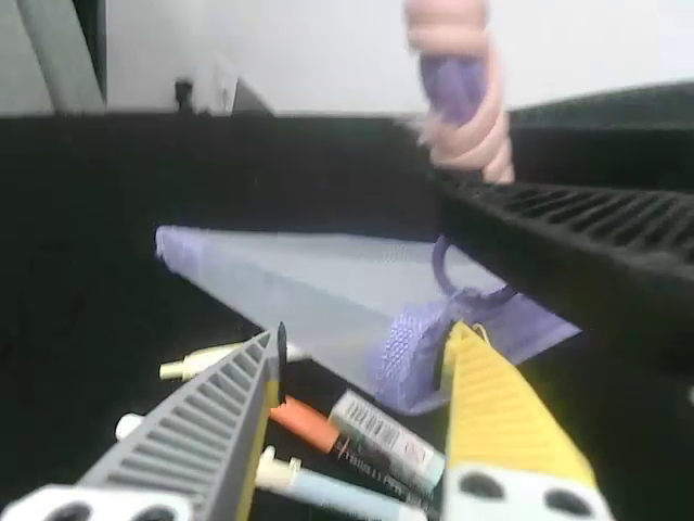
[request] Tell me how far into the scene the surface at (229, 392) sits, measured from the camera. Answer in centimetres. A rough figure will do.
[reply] 10 centimeters
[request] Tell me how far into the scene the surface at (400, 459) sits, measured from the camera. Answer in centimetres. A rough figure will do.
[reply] 23 centimeters
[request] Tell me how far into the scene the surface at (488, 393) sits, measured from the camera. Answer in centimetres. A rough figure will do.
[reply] 10 centimeters
